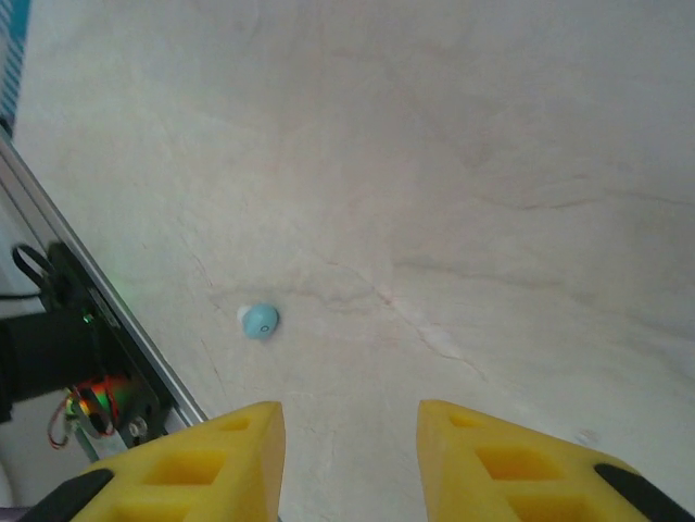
The distance from the camera to the loose earbud at (258, 321) is 22.3 cm.
Along the camera's viewing axis, the desk at (489, 163) is 15.8 cm out.
Relative to the camera, point (427, 469) sits at a depth of 8.3 cm.
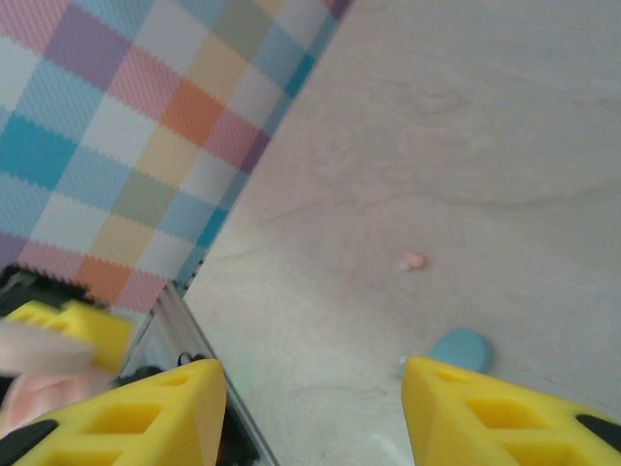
The distance from the camera to the loose earbud at (414, 260) is 39.6 cm.
Along the camera's viewing axis, point (368, 435) is 37.5 cm out.
Relative to the camera, point (512, 190) sits at a depth of 36.0 cm.
